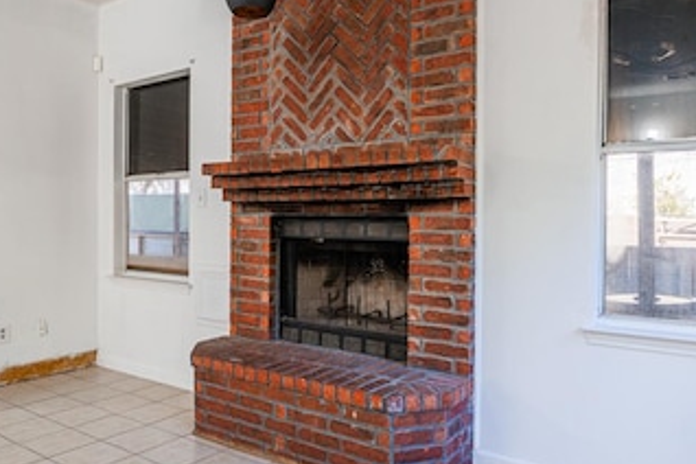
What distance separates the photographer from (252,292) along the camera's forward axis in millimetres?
3539

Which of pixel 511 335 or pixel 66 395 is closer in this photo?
pixel 511 335

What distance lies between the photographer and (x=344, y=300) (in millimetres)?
3478

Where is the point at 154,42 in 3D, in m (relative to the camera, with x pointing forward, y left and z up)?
(4.23, 1.48, 1.43)

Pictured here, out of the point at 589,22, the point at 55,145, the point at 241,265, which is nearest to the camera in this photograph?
the point at 589,22

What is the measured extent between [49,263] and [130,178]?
0.92 metres

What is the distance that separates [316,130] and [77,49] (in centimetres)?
252

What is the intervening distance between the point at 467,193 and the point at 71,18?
361cm

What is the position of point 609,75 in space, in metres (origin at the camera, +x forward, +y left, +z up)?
(2.64, -1.17, 0.71)

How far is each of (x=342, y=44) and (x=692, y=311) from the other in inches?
84.5

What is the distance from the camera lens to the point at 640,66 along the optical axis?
2.58 m

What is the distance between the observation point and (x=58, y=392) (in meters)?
3.98

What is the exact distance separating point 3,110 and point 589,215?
158 inches

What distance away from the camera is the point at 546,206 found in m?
2.72

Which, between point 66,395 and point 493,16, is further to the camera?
point 66,395

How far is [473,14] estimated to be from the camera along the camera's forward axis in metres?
2.81

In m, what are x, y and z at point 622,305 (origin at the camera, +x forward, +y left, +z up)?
(2.66, -1.22, -0.33)

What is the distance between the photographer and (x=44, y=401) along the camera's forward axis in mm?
3792

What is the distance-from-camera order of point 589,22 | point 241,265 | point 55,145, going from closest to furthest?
point 589,22 → point 241,265 → point 55,145

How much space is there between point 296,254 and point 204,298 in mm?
815

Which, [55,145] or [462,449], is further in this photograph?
[55,145]

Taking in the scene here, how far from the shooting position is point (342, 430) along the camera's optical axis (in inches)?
107

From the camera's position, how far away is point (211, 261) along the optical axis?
154 inches
